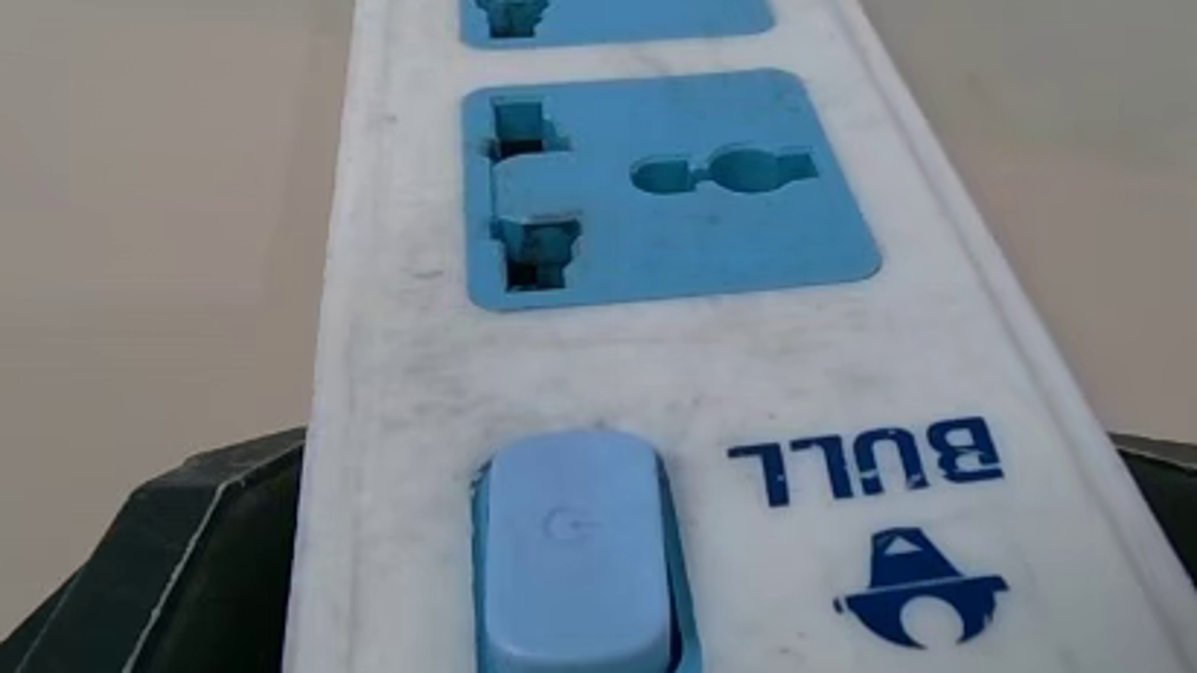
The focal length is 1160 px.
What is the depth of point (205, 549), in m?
0.072
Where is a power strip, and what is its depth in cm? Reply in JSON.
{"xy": [749, 610], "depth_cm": 6.7}
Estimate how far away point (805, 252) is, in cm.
8.7
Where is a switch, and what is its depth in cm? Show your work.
Position in the image: (575, 531)
Opposite edges: (483, 575), (666, 558)
Apparent span = √((666 − 483)² + (575 − 558)²) = 184 px
Actual span ≈ 1.0 cm
Depth = focal length × actual span / apparent span = 1160 × 1.0 / 184 = 6.3 cm
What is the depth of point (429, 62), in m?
0.106
